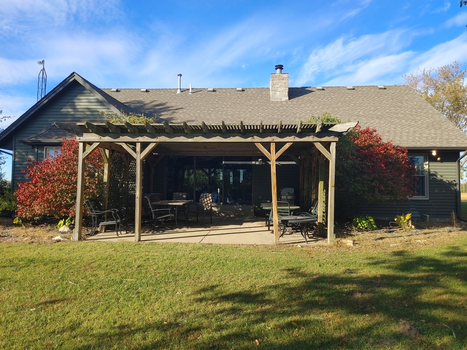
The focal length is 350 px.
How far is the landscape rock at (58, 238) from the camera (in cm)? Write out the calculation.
Edges: (51, 239), (66, 238)
True span ≈ 35.1 cm
Span in pixels = √((66 − 51)² + (239 − 238)²) = 15 px
Depth = focal length × true span / span in pixels = 350 × 35.1 / 15 = 819.0 cm
